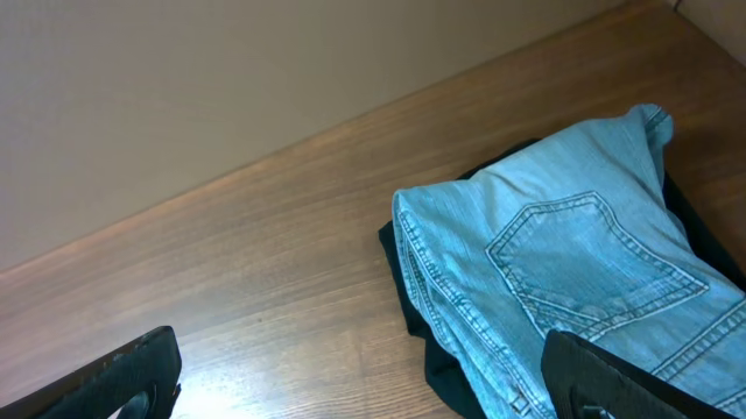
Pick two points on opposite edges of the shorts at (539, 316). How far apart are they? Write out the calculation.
True size ≈ 19.9 cm
Opposite edges: (447, 351), (697, 257)
Size in pixels = sqrt((697 - 447)^2 + (351 - 257)^2) = 267 px
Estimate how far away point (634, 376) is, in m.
0.068
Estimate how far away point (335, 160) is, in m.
0.525
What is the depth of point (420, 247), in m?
0.312
